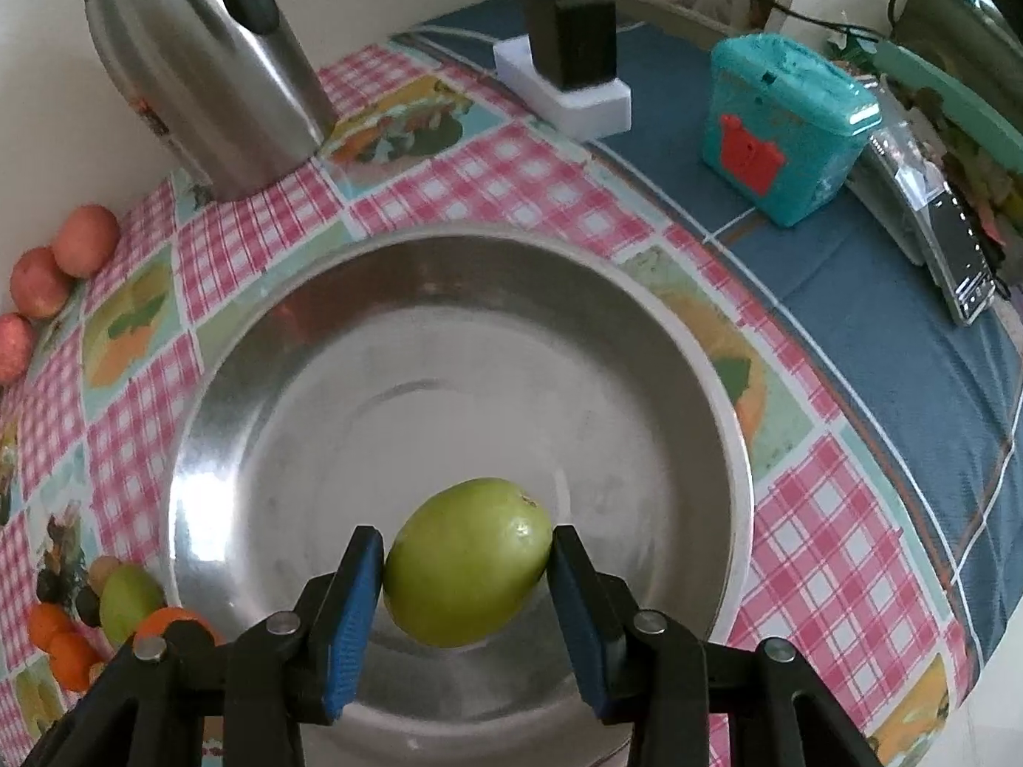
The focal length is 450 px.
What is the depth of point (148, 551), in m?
0.202
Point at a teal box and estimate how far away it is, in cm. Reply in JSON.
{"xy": [788, 125], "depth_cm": 12.8}
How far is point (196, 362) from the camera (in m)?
0.234
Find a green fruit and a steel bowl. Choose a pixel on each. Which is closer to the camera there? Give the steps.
Green fruit: at (464, 565), depth ~ 10.6 cm
Steel bowl: at (419, 362), depth ~ 19.7 cm
Depths: 10.6 < 19.7
Closer to the camera: green fruit
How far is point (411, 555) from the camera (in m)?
0.112
